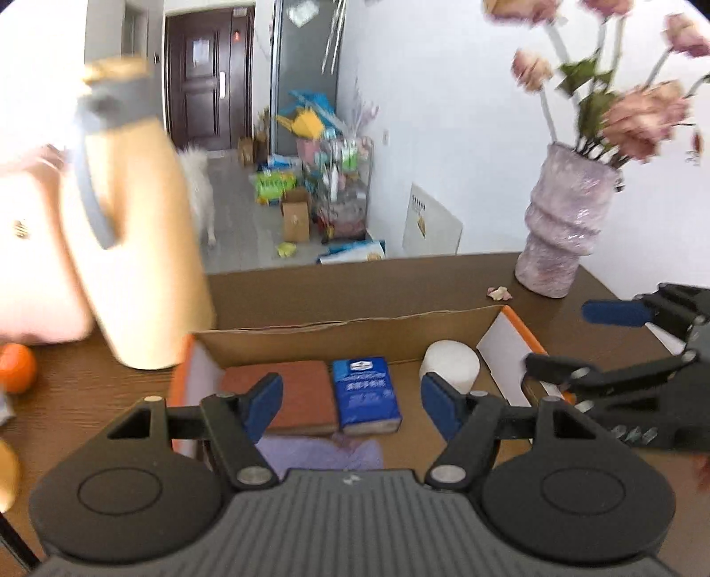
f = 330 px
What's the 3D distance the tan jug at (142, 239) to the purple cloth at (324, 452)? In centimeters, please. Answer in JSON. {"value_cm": 22.8}
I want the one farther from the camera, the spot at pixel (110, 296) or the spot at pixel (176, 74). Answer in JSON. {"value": "spot at pixel (176, 74)"}
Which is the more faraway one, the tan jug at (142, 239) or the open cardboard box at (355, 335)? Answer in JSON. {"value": "open cardboard box"}
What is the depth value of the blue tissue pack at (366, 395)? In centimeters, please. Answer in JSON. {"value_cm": 28.9}
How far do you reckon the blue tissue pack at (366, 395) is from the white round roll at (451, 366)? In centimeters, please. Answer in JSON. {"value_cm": 9.1}
